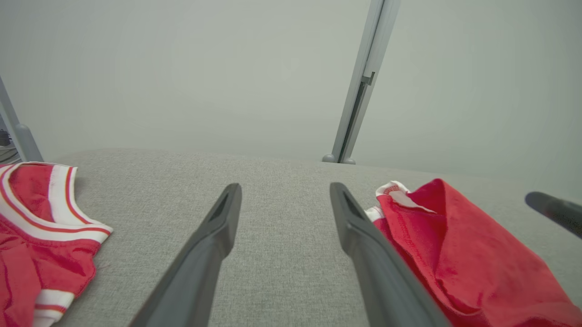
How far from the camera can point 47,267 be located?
0.512 feet

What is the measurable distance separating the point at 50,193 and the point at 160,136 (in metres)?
0.502

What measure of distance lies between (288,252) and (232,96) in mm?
536

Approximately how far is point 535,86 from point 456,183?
547 mm

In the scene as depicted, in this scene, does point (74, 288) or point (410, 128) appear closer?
point (74, 288)

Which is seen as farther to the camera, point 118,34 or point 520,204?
point 118,34

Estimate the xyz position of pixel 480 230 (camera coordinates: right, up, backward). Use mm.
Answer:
(155, -46, -178)

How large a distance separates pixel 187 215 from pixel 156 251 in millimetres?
50

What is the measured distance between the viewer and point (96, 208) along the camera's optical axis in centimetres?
23.2

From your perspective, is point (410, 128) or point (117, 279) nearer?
point (117, 279)

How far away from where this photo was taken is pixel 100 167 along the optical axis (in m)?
0.305

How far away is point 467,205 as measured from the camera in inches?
7.12

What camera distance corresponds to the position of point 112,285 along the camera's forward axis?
0.165 meters

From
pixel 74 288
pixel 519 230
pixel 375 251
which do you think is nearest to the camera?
pixel 375 251

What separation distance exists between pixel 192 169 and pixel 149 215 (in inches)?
4.29

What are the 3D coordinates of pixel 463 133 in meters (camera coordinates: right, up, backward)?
(0.548, 0.132, -0.699)

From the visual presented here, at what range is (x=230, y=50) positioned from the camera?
1.861 feet

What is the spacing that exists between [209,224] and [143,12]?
678 millimetres

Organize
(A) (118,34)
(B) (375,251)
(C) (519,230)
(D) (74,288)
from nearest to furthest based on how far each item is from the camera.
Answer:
(B) (375,251) → (D) (74,288) → (C) (519,230) → (A) (118,34)

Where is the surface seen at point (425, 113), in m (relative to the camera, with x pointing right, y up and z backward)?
(0.402, 0.186, -0.663)

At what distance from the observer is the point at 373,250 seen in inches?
2.76

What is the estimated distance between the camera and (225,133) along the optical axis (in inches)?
27.03

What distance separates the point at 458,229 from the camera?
0.570 ft
